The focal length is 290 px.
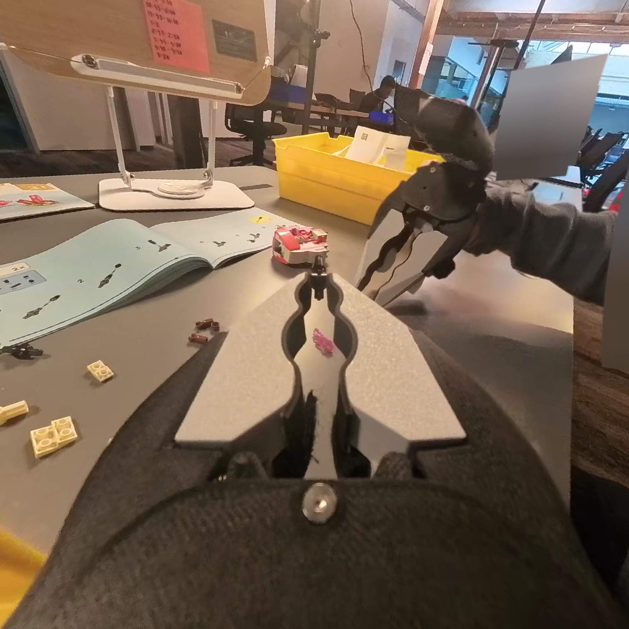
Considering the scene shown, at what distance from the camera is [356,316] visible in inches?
4.05

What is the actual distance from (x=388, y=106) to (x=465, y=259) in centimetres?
364.7

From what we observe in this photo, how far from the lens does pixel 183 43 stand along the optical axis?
0.40 meters

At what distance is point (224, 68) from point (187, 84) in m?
0.08

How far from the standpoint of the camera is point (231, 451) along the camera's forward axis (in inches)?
2.53

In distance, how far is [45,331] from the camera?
0.22m

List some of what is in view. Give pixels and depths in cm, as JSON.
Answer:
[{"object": "small black pin", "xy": [319, 273], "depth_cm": 13.9}]

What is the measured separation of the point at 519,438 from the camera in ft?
0.21

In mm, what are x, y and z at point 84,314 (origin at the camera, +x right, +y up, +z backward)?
(-183, 1, -241)

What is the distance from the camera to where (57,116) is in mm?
2926

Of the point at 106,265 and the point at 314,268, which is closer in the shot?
the point at 314,268

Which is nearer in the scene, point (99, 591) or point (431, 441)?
point (99, 591)

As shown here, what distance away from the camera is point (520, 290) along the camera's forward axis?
390 mm

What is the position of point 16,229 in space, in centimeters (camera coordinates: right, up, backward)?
(-33.4, 9.7, -33.7)

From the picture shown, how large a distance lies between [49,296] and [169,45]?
1.251ft

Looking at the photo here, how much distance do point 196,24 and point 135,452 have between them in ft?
1.88

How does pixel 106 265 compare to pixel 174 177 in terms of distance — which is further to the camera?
pixel 174 177

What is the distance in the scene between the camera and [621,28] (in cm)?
409.3
